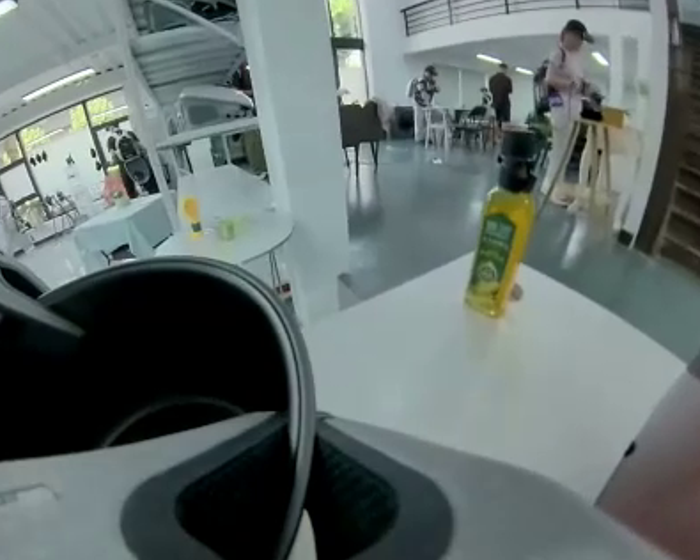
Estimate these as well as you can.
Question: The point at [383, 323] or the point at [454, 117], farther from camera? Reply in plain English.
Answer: The point at [454, 117] sits farther back.

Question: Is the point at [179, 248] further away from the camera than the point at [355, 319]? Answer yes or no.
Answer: Yes

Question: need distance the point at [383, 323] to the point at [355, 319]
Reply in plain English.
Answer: Straight line: 0.035 metres.

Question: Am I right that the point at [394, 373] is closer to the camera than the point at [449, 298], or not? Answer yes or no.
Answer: Yes

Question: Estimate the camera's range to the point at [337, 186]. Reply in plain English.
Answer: I'd estimate 1.044 metres.

